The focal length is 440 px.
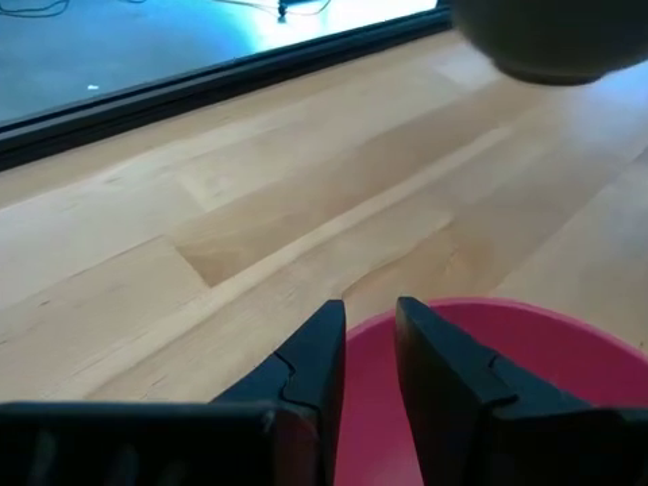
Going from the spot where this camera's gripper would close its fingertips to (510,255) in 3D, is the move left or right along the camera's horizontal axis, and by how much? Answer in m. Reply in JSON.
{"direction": "right", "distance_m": 0.107}

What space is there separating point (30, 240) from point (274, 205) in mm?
134

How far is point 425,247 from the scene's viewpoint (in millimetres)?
268

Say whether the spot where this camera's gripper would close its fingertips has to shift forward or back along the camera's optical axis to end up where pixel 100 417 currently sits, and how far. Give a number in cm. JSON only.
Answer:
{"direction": "back", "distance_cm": 7.5}

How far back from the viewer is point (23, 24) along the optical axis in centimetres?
199.4

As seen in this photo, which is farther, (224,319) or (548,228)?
(548,228)

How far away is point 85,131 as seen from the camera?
0.282m

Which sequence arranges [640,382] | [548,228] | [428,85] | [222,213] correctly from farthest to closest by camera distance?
[428,85] → [548,228] → [222,213] → [640,382]

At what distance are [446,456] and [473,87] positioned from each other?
0.408 m

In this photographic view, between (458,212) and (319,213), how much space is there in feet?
0.311

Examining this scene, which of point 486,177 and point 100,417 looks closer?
point 100,417

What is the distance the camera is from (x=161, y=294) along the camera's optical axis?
220 millimetres

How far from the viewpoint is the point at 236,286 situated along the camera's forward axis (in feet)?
0.755

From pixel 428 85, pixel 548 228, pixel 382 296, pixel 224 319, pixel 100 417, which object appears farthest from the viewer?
pixel 428 85

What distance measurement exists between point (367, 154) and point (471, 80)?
6.93 inches

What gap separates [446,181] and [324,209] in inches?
3.82

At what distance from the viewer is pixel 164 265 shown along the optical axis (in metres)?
0.232

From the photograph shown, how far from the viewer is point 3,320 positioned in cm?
20.0

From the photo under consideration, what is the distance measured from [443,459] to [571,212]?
294 mm

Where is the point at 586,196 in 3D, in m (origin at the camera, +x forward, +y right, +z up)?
(0.325, 0.197, 0.035)

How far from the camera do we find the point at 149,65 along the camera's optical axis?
1.924 m

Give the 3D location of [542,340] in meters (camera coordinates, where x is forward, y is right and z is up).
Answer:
(0.143, 0.072, -0.032)

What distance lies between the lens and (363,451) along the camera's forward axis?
0.157 meters

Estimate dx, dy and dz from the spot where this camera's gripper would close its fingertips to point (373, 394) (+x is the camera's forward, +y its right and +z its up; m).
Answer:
(0.039, 0.007, -0.031)

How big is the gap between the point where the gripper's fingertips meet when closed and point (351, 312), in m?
0.121

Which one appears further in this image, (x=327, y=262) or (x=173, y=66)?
(x=173, y=66)

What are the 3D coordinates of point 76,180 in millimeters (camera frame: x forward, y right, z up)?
(263, -150, 38)
